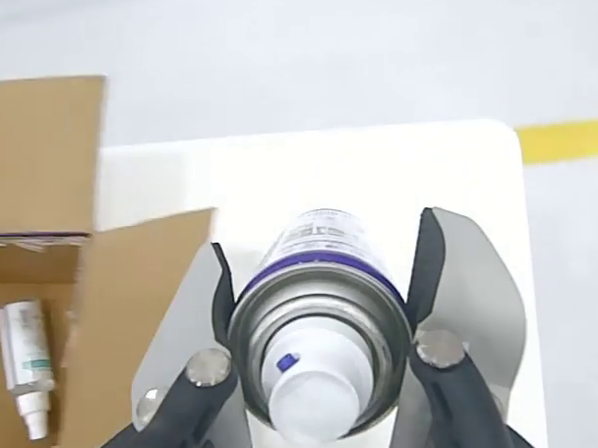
The longest measurement of the white bottle at (22, 328) is around 5 in.
